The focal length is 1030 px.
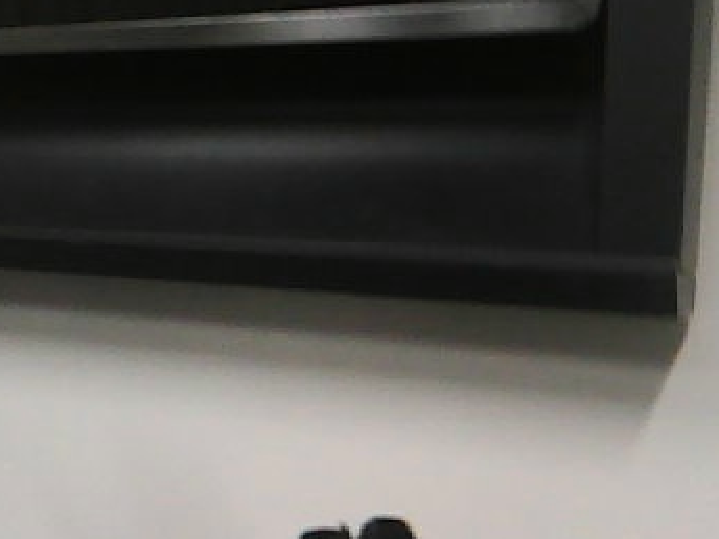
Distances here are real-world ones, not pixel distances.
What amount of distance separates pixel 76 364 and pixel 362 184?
23.0 centimetres

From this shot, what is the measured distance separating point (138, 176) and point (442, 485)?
24.1 centimetres

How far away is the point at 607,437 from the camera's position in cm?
50.3

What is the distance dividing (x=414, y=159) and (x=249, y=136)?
0.096 meters

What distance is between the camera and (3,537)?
64.9 centimetres

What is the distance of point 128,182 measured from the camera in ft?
1.929

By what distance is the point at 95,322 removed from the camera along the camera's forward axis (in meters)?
0.622

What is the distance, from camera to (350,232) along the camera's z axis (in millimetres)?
511

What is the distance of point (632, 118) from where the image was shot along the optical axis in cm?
44.1

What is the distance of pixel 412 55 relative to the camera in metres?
0.522

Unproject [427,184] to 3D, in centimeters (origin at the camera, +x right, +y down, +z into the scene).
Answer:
(3.3, -4.1, 50.1)

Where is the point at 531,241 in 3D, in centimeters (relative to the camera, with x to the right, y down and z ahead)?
(7.9, -1.3, 47.2)

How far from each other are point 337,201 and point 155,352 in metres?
0.162

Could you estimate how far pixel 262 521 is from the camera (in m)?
0.578

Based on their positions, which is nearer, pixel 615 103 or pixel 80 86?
pixel 615 103

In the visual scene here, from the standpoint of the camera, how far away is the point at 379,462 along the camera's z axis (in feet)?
1.806

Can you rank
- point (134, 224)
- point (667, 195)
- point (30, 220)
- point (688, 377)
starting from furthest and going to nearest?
point (30, 220) > point (134, 224) > point (688, 377) > point (667, 195)

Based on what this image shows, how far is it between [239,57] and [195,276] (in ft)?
0.395

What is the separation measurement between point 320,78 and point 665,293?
0.699ft

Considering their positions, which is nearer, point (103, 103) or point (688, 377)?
point (688, 377)

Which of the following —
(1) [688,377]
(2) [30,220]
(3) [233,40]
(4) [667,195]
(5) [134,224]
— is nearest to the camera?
(4) [667,195]

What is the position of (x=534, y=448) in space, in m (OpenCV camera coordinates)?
(0.088, 0.090, 0.518)
